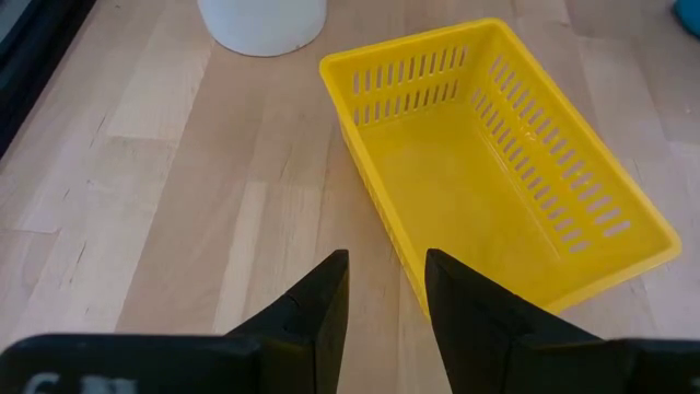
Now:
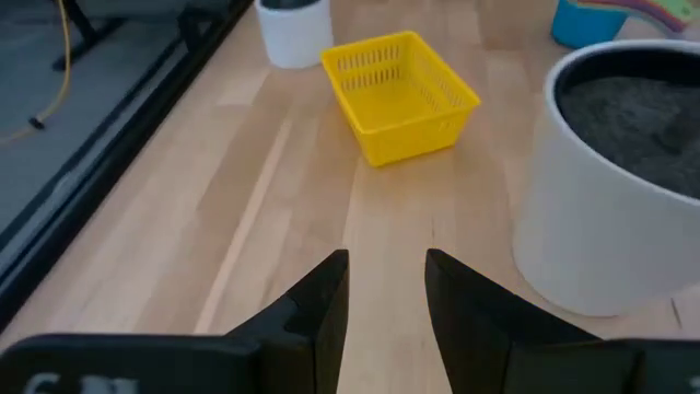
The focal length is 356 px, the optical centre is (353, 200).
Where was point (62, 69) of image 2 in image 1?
out of view
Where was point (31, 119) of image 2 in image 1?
out of view
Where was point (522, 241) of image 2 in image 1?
out of view
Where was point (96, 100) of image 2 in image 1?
out of view
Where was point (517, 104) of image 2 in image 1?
[647, 162]
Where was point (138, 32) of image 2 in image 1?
out of view
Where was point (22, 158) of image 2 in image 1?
out of view
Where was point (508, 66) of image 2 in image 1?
[617, 73]
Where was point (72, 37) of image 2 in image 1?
out of view
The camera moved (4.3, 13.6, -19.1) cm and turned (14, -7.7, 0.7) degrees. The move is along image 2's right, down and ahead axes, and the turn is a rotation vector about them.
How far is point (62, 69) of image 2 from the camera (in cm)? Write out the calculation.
In image 1: out of view, so can't triangulate
Estimated depth ≈ 230.3 cm
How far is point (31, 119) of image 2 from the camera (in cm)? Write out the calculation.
In image 1: out of view, so can't triangulate
Estimated depth ≈ 195.0 cm
